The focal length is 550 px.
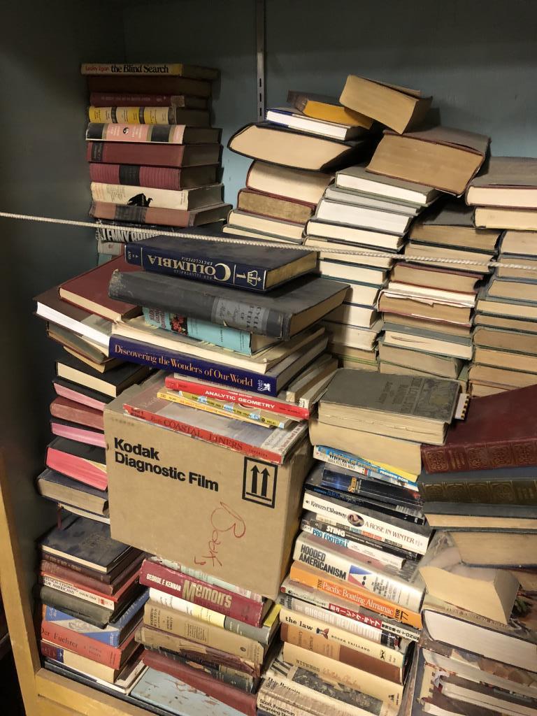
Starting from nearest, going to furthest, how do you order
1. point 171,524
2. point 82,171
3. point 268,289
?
point 268,289, point 171,524, point 82,171

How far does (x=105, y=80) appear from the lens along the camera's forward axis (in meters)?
1.17

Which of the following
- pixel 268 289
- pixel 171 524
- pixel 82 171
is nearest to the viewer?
pixel 268 289

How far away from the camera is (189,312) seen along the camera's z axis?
87 centimetres

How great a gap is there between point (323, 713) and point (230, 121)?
1.22 metres

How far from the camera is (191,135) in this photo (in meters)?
1.14

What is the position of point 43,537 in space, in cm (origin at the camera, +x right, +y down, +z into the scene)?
(-51, 40, 123)

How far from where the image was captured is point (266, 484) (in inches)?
35.2

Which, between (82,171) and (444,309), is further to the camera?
(82,171)

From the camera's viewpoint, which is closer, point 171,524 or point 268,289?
point 268,289

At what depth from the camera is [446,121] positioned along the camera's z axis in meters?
1.08

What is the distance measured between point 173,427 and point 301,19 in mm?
862

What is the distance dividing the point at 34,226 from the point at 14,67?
286mm

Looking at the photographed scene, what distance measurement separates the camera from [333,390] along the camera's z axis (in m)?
0.93

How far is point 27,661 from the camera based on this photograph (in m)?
1.24

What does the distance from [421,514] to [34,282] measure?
0.87 m

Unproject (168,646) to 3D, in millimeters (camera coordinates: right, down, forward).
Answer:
(-206, 591, 1117)

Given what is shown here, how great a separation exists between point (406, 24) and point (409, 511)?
90cm

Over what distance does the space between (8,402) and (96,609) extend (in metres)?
0.48

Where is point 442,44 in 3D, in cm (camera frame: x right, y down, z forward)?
(33, -59, 103)

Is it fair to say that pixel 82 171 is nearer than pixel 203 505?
No

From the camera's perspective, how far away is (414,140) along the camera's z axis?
91cm

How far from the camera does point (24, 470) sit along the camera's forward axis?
3.80 feet
